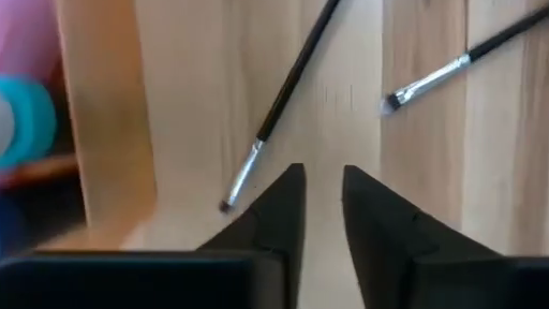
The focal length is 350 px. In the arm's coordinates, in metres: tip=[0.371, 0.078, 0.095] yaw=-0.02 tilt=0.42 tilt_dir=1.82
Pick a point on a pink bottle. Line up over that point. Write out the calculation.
Pink bottle: at (3, 41)
Where the gripper would land: (329, 169)
Error right in the image ≈ -0.145 m
Error up in the image ≈ 0.060 m
Image right, in the arm's axes = (cos(yaw), sin(yaw)) = (cos(-0.02), sin(-0.02)) = (1.000, -0.020)
Image up, in the arm's axes = (-sin(yaw), cos(yaw)) = (0.020, 1.000)
Move = error right × image right + error up × image up = -0.145 × (1.000, -0.020) + 0.060 × (0.020, 1.000) = (-0.144, 0.063) m
Target = tip + move = (0.371, 0.078) + (-0.144, 0.063) = (0.227, 0.141) m
Distance to move = √((-0.144)² + 0.063²) = 0.157 m
Lined up before the move (within 0.02 m)? 0.157 ≥ 0.02, so no
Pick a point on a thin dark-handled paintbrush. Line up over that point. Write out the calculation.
Thin dark-handled paintbrush: at (275, 113)
Where the gripper would land: (329, 169)
Error right in the image ≈ -0.030 m
Error up in the image ≈ 0.030 m
Image right, in the arm's axes = (cos(yaw), sin(yaw)) = (cos(-0.02), sin(-0.02)) = (1.000, -0.020)
Image up, in the arm's axes = (-sin(yaw), cos(yaw)) = (0.020, 1.000)
Move = error right × image right + error up × image up = -0.030 × (1.000, -0.020) + 0.030 × (0.020, 1.000) = (-0.029, 0.031) m
Target = tip + move = (0.371, 0.078) + (-0.029, 0.031) = (0.342, 0.109) m
Distance to move = √((-0.029)² + 0.031²) = 0.042 m
Lined up before the move (within 0.02 m)? 0.042 ≥ 0.02, so no
